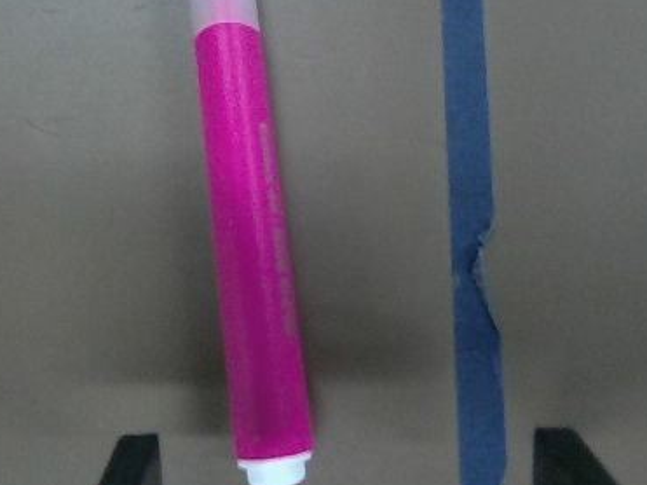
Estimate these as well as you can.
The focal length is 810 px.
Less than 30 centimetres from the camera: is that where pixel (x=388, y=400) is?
yes
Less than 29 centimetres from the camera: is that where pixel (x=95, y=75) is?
yes
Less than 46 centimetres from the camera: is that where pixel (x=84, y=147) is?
yes
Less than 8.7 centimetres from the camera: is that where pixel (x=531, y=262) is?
no
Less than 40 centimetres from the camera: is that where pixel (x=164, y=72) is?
yes
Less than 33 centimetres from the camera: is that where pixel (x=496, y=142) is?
yes
